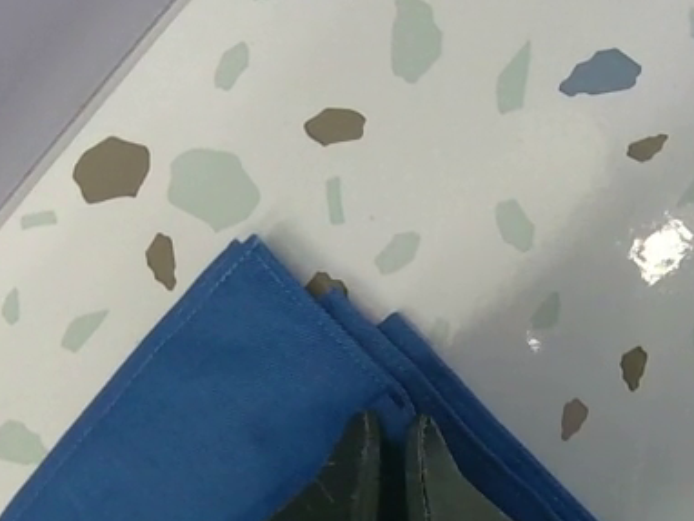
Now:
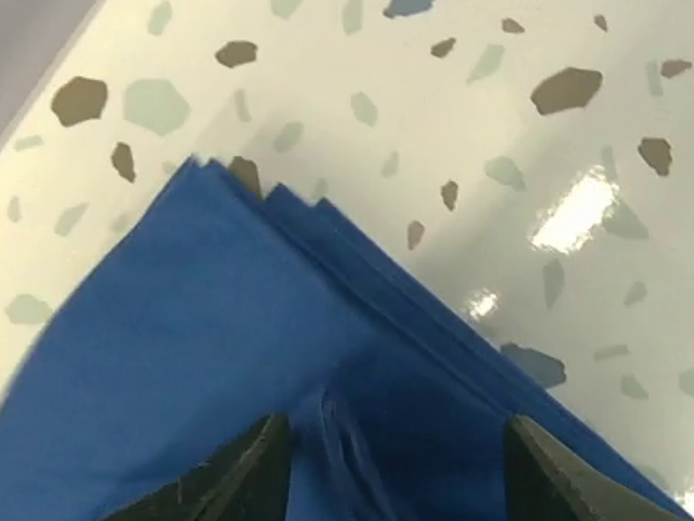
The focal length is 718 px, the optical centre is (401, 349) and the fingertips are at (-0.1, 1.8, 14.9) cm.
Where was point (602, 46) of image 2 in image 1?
out of view
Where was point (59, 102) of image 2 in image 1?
[84, 169]
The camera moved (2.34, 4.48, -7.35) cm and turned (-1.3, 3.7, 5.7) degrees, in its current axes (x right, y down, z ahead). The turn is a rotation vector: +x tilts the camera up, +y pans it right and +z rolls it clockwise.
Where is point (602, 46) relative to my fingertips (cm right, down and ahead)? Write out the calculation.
Match in image 1: out of view, so can't triangulate
Depth by eye ~ 21.4 cm
Right of the camera = (x - centre x) * depth / focal length = (602 - 401) * 21.4 / 718 = 6.0 cm
Down from the camera = (y - centre y) * depth / focal length = (46 - 349) * 21.4 / 718 = -9.0 cm
From the fingertips = (right, down, depth) - fingertips = (6.0, -9.0, 21.4) - (-0.1, 1.8, 14.9) = (6.1, -10.8, 6.5) cm
Between the fingers? no
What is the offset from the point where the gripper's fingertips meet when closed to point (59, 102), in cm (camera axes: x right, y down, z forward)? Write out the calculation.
Match in image 1: (84, 169)
Lens distortion: small
Without the rotation = (84, 169) rotated by (1.3, -3.7, -5.7) degrees = (7, 182)
Parallax in y = 182 - 102 = 80 px
Pixels from centre = 182 - 349 = -167 px
Depth = (focal length * move down - pixels from centre * move ahead) / parallax = (718 * 4.48 - (-167) * (-7.35)) / 80 = (3216.64 - 1227.45) / 80 = 1989.19 / 80 = 24.9 cm
Right of the camera ~ -12.0 cm
Down from the camera ~ -8.7 cm
From the fingertips = (right, down, depth) - fingertips = (-12.0, -8.7, 24.9) - (-0.1, 1.8, 14.9) = (-11.9, -10.5, 10.0) cm
Between the fingers? no
